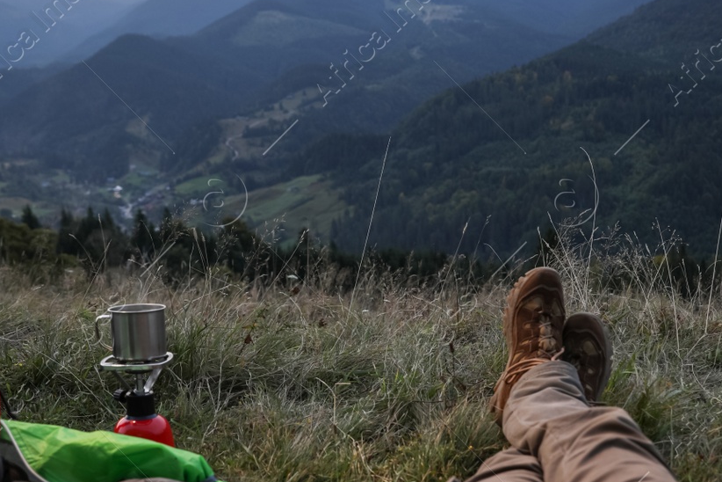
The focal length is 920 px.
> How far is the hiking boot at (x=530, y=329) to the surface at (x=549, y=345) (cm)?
5.0 cm.
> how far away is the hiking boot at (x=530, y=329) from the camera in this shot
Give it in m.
1.658 m.
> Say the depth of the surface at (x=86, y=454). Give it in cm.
140.1 cm.
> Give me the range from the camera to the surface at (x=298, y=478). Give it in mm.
1632 mm.
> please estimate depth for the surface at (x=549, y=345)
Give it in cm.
163.0 cm.
